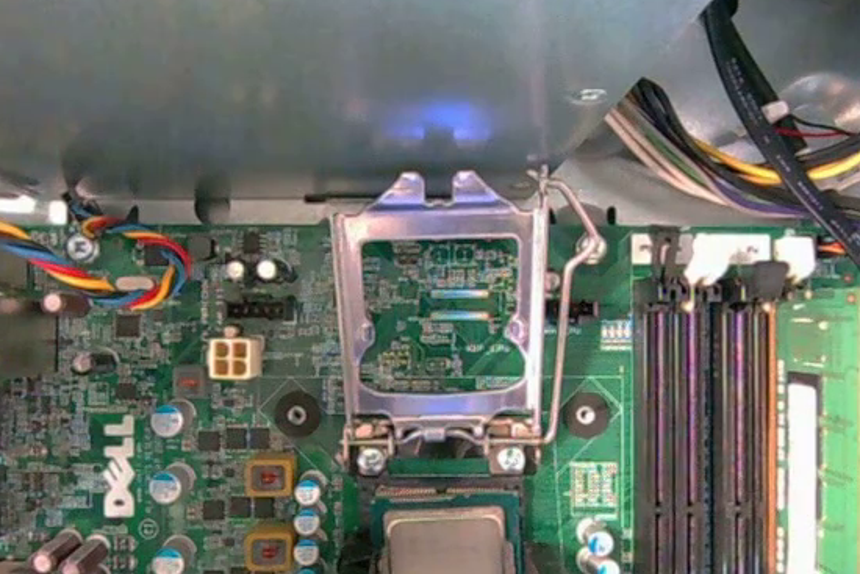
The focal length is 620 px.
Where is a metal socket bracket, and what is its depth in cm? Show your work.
Position in the image: (404, 213)
Endpoints: (337, 314), (544, 305)
Span in pixels = √((544 - 337)² + (314 - 305)²) = 207 px
True span ≈ 4.8 cm
Depth = focal length × true span / span in pixels = 620 × 4.8 / 207 = 14.4 cm
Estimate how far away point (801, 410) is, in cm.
14.3
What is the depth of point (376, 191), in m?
0.16
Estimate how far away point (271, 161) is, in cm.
13.5
